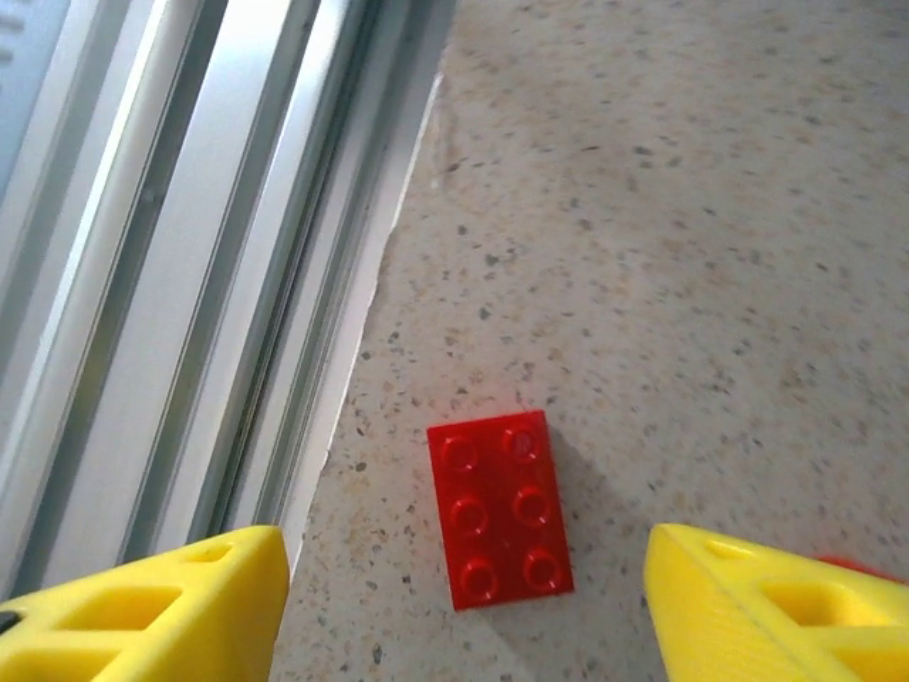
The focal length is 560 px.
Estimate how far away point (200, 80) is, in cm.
17.9
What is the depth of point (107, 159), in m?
0.177
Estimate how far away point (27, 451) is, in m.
0.169
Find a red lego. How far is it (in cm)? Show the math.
Position in the image: (493, 472)
Opposite edges: (486, 419), (513, 599)
Apparent size = √((513 − 486)² + (599 − 419)²) = 182 px
Actual size ≈ 4.6 cm
Distance from the camera = focal length × actual size / apparent size = 560 × 4.6 / 182 = 14.2 cm
